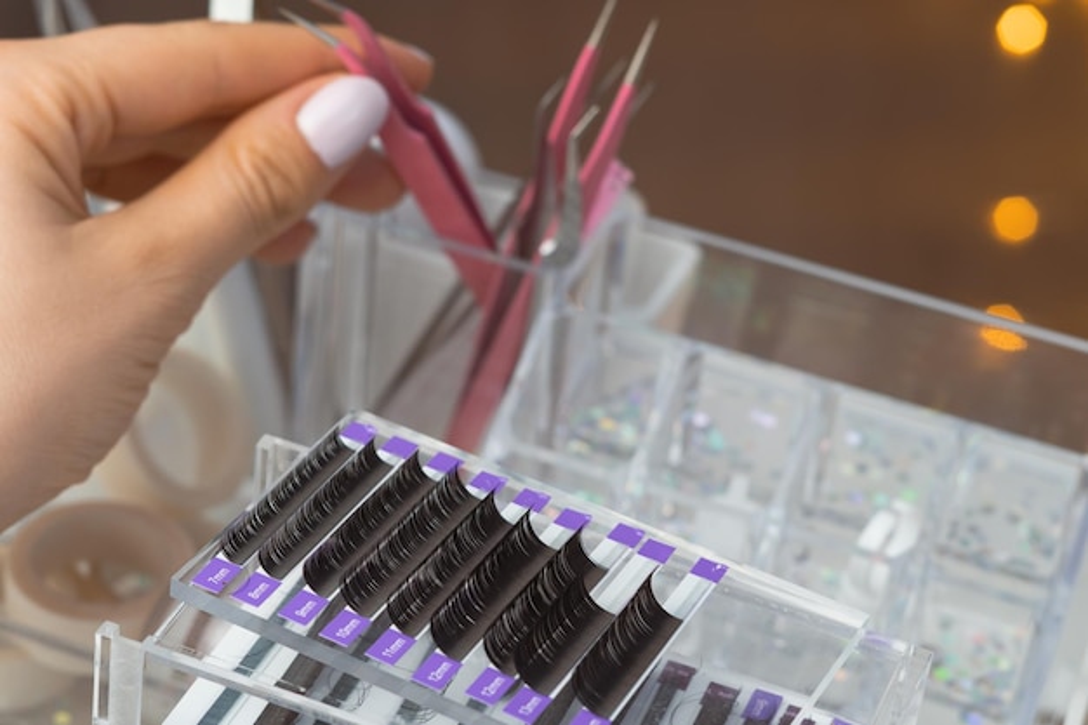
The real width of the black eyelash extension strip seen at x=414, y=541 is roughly 8 millimeters.
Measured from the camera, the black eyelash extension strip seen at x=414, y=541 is 477 millimeters away.
